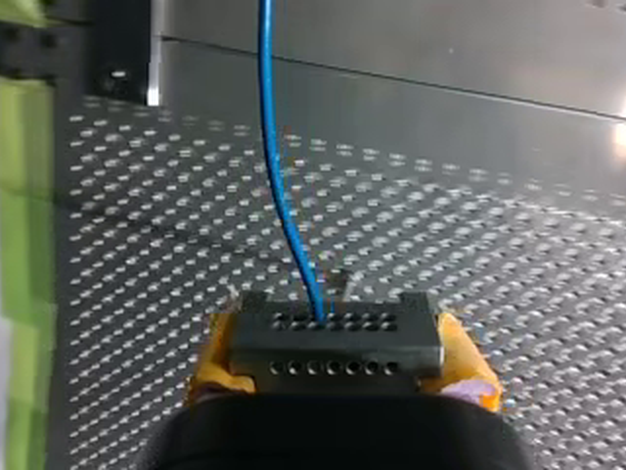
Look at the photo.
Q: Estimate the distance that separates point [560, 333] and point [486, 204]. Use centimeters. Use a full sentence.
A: Point [560, 333] and point [486, 204] are 12.1 centimeters apart.
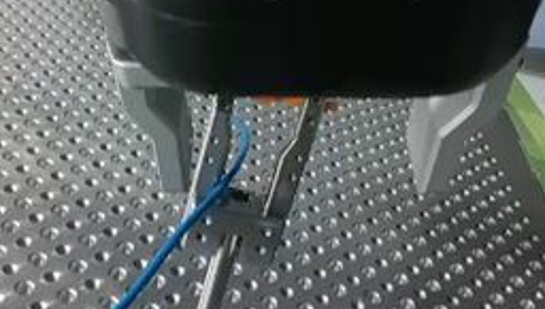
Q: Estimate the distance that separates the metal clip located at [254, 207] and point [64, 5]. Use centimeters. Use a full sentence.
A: The metal clip located at [254, 207] and point [64, 5] are 45.6 centimeters apart.
